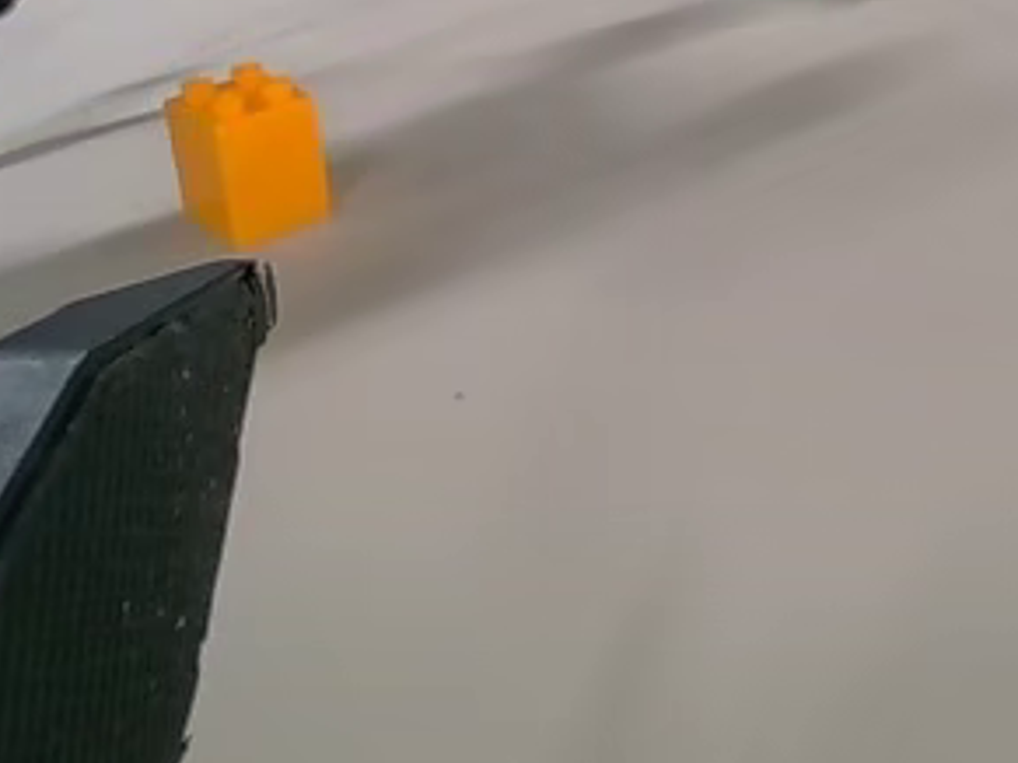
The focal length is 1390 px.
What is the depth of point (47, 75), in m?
0.511
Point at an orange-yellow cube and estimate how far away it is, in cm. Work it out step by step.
Pixel: (250, 141)
Opposite edges: (230, 83), (269, 239)
Span in pixels = √((269 − 230)² + (239 − 83)²) = 161 px
Actual span ≈ 4.6 cm
Depth = focal length × actual span ÷ span in pixels = 1390 × 4.6 ÷ 161 = 39.7 cm
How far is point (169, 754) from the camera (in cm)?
8.3
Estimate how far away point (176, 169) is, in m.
0.435
